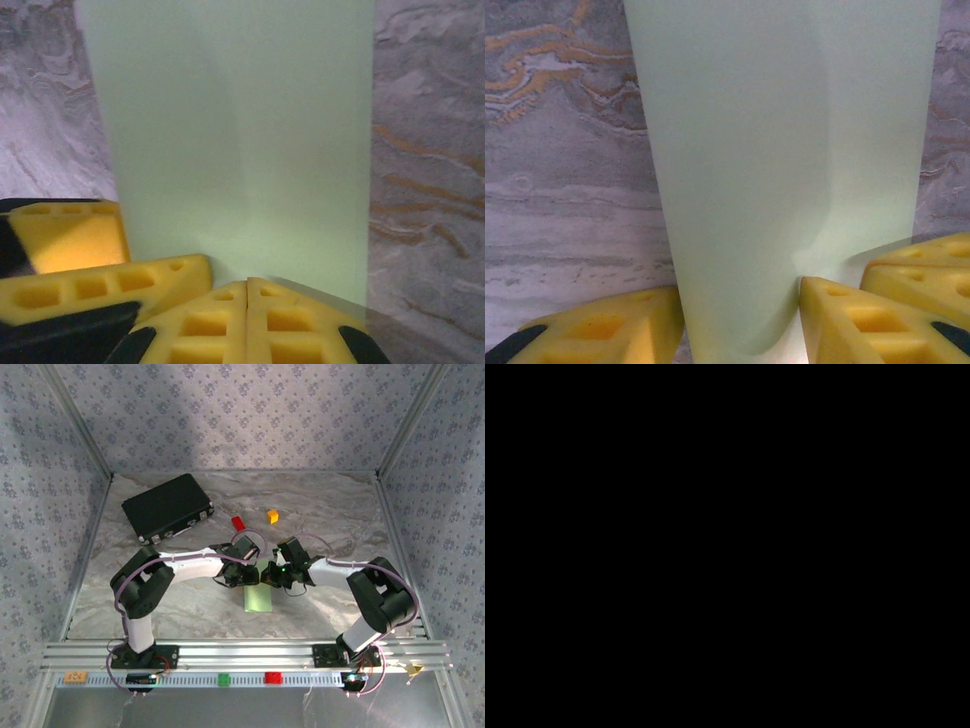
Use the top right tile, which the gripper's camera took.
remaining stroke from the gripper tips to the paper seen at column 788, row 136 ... 0.9 cm
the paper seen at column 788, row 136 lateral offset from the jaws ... 1.4 cm right
